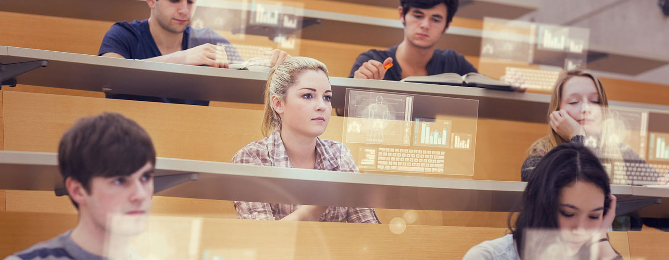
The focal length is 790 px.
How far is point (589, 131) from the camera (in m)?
2.613
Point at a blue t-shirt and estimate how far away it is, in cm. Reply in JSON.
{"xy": [147, 49], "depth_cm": 264.7}
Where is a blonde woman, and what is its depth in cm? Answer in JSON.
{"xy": [299, 141], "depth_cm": 247.2}
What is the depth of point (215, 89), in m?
2.607
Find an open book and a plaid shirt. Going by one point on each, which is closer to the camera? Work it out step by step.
Open book: at (461, 80), depth ≈ 270.7 cm
Plaid shirt: at (280, 158), depth ≈ 242.2 cm
Depths: 242.2 < 270.7
Closer: plaid shirt
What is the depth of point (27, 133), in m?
2.302
